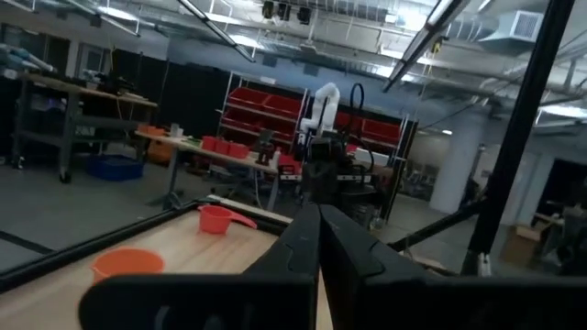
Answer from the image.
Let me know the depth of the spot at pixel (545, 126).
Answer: 394.1 cm from the camera.
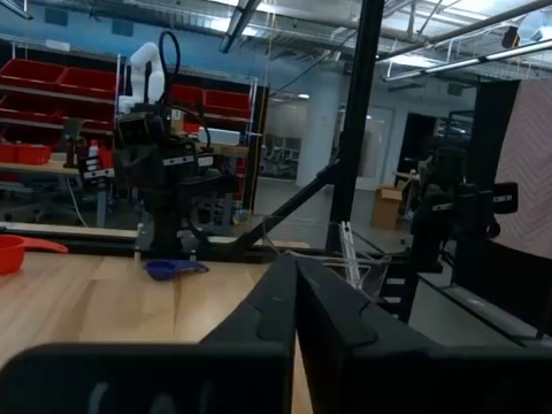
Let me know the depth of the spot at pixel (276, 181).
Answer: 477.8 cm from the camera.
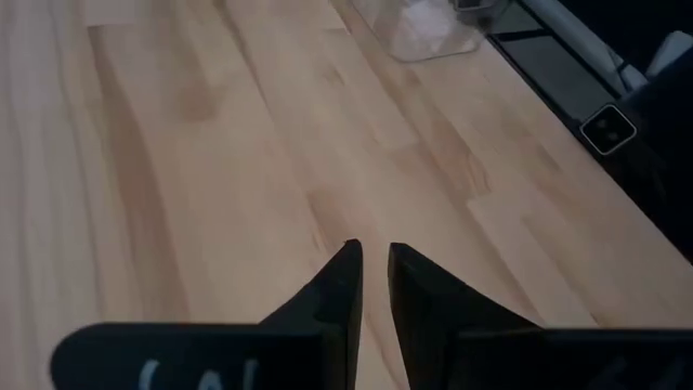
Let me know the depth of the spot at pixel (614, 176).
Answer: 39.4 cm from the camera.
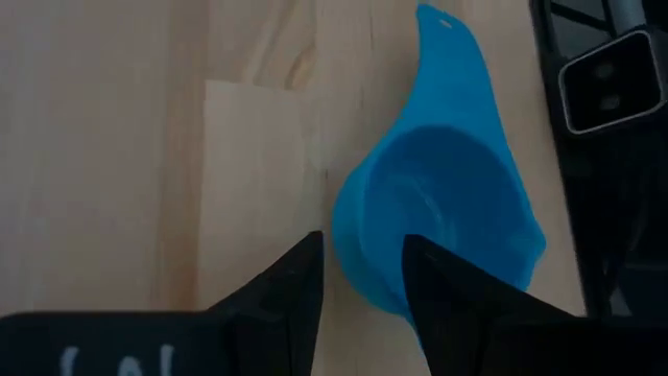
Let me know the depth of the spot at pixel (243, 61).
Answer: 14.0 cm from the camera.
